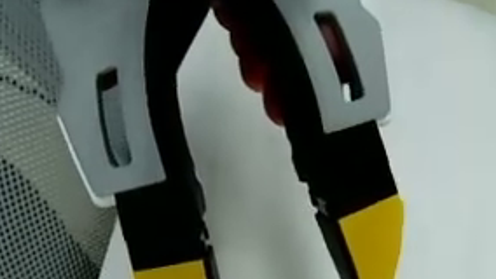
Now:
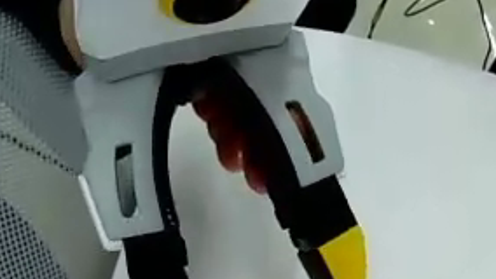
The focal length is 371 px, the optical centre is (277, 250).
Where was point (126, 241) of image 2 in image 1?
[119, 196]
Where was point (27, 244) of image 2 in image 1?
[21, 201]
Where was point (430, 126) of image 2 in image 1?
[468, 81]
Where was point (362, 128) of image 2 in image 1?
[396, 77]
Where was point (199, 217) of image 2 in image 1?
[213, 168]
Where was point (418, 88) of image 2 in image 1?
[455, 39]
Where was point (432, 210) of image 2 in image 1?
[471, 172]
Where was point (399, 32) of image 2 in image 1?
out of view
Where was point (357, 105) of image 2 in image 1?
[390, 52]
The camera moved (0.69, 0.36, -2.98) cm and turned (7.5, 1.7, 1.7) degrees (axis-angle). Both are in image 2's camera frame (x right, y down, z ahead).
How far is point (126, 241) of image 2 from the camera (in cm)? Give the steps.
Same point in image 1: (119, 196)
Lens distortion: too large to triangulate
Depth by eye ≈ 12.3 cm
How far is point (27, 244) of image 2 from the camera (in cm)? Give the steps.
Same point in image 1: (21, 201)
Lens distortion: too large to triangulate
Depth by eye ≈ 19.8 cm
